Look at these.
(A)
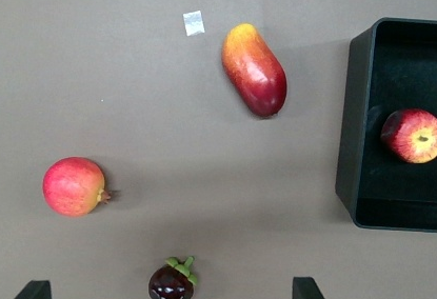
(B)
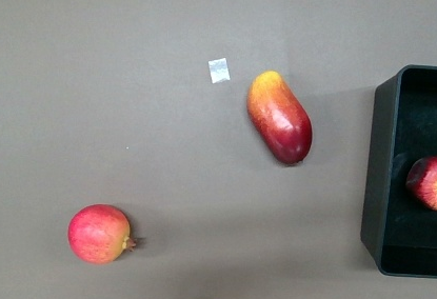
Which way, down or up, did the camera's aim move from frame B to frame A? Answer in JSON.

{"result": "down"}

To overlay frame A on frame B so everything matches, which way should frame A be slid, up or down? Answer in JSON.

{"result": "down"}

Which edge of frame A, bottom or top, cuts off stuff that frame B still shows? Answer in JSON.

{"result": "top"}

